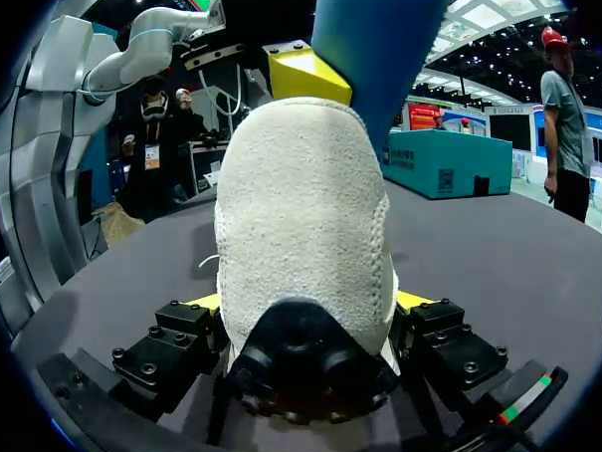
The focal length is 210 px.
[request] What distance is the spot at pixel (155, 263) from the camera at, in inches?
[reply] 8.8 in
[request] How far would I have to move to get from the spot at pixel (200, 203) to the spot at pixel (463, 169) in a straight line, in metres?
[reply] 0.639 m
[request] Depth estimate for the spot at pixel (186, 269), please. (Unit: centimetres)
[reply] 20.9 cm
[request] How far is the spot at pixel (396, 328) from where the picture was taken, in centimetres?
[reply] 8.0 cm
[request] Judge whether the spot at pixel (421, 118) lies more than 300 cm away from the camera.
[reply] yes
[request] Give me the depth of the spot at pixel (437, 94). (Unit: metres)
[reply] 5.049 m
